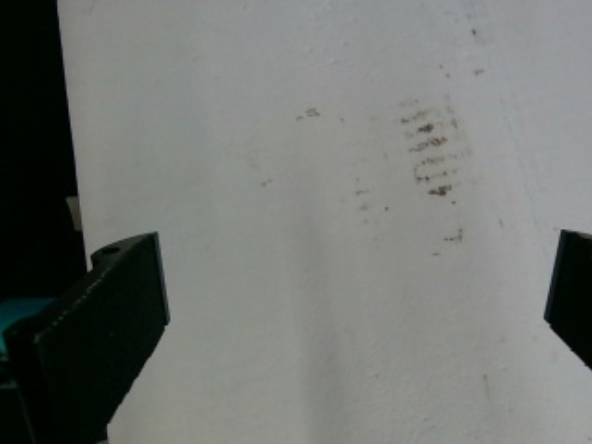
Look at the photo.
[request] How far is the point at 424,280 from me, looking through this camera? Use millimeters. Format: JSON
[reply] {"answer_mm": 264}
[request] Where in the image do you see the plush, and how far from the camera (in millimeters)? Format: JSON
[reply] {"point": null, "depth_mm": null}
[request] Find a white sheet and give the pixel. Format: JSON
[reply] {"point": [337, 139]}
